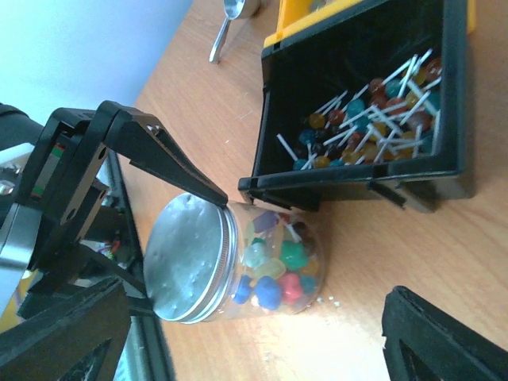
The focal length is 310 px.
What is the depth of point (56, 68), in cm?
62.1
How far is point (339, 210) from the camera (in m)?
0.25
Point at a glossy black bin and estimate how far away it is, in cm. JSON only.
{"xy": [360, 44], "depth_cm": 22.0}
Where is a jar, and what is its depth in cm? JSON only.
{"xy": [239, 259], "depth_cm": 18.2}
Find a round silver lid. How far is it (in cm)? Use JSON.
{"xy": [191, 241], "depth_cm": 19.4}
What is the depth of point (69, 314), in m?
0.07
